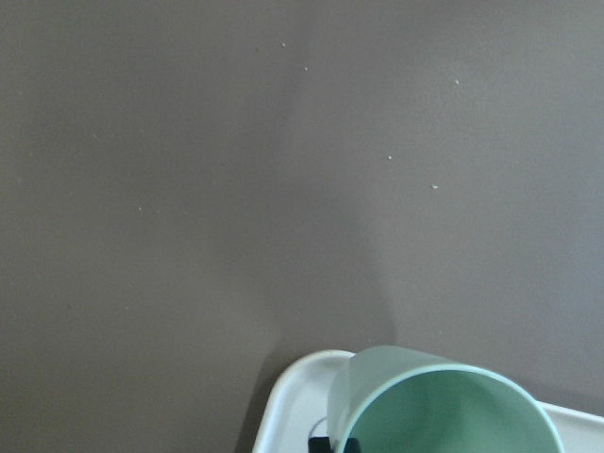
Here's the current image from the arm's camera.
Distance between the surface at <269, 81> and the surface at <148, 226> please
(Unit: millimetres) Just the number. 100
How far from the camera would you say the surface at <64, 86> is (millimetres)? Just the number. 223
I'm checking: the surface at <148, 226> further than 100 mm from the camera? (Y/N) Y
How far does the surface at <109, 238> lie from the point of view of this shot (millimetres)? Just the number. 228
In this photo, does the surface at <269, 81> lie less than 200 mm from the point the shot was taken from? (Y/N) N
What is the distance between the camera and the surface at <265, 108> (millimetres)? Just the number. 237
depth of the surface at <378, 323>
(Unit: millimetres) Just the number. 249
